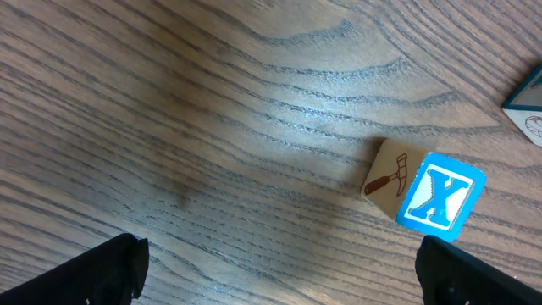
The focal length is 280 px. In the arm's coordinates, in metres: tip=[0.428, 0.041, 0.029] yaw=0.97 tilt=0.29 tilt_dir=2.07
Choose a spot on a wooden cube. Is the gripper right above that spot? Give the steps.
Wooden cube: pixel (422, 186)
Spot straight below the gripper: (259, 209)
Error right in the image ≈ 0.060 m
Error up in the image ≈ 0.019 m
Image right, in the arm's axes = (cos(yaw), sin(yaw)) = (cos(0.97), sin(0.97)) = (0.565, 0.825)
Image up, in the arm's axes = (-sin(yaw), cos(yaw)) = (-0.825, 0.565)
Move = error right × image right + error up × image up = 0.060 × (0.565, 0.825) + 0.019 × (-0.825, 0.565) = (0.018, 0.060) m
Goal = tip + move = (0.428, 0.041) + (0.018, 0.060) = (0.446, 0.101) m
Length of the move = √(0.018² + 0.060²) = 0.063 m
Lined up (within 0.02 m)? 0.063 ≥ 0.02, so no
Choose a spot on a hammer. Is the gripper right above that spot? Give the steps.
Hammer: pixel (373, 186)
Spot straight below the gripper: (259, 209)
Error right in the image ≈ 0.052 m
Error up in the image ≈ 0.013 m
Image right, in the arm's axes = (cos(yaw), sin(yaw)) = (cos(0.97), sin(0.97)) = (0.565, 0.825)
Image up, in the arm's axes = (-sin(yaw), cos(yaw)) = (-0.825, 0.565)
Move = error right × image right + error up × image up = 0.052 × (0.565, 0.825) + 0.013 × (-0.825, 0.565) = (0.019, 0.050) m
Goal = tip + move = (0.428, 0.041) + (0.019, 0.050) = (0.447, 0.091) m
Length of the move = √(0.019² + 0.050²) = 0.053 m
Lined up (within 0.02 m)? 0.053 ≥ 0.02, so no
